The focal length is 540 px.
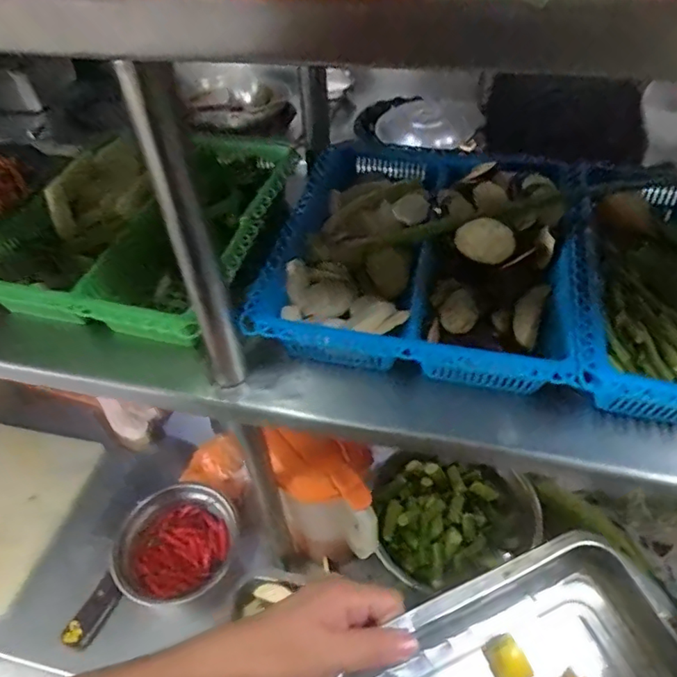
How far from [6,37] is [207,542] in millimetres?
614

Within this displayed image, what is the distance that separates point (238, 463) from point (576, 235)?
548mm

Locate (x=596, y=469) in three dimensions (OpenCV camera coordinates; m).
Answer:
(0.163, 0.083, 0.339)

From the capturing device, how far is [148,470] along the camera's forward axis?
785 millimetres

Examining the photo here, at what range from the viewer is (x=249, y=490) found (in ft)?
2.39

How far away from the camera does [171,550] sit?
690 millimetres

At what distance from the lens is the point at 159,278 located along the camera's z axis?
0.46 meters

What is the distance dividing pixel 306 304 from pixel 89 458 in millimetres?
550

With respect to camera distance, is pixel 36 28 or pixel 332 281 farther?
pixel 332 281

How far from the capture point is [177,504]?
0.72 metres

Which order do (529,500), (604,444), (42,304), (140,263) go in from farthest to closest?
(529,500)
(140,263)
(42,304)
(604,444)

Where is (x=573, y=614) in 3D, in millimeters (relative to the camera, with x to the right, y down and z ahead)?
(181, 212, 413)

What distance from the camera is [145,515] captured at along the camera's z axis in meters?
0.71

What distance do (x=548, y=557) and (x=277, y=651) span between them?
20.9 cm

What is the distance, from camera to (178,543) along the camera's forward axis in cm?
69.4

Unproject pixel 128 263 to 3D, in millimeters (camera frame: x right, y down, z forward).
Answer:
(-177, -64, 453)

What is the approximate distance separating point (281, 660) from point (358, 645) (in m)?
0.05

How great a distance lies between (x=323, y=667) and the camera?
1.153 ft

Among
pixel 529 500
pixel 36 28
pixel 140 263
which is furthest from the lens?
pixel 529 500

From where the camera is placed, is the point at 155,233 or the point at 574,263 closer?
the point at 574,263

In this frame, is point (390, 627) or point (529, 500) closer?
point (390, 627)

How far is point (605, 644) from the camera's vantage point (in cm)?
40.1

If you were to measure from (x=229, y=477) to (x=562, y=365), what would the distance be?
0.53 m
